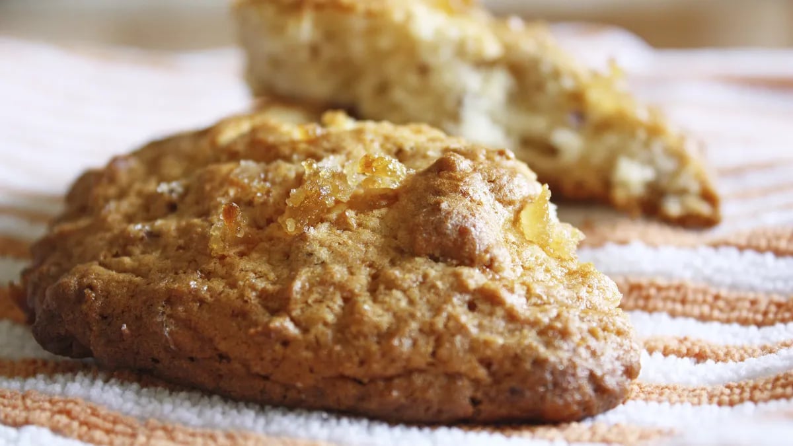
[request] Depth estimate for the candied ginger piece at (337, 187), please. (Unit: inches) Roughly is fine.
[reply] 7
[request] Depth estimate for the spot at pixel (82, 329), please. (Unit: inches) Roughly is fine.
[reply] 7
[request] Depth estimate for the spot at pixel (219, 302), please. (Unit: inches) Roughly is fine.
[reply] 6
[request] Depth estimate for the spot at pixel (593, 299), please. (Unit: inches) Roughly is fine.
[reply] 6
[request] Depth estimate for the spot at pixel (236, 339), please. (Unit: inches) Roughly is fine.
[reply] 6
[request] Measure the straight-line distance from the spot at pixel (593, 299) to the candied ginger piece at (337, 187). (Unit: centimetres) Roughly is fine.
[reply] 4
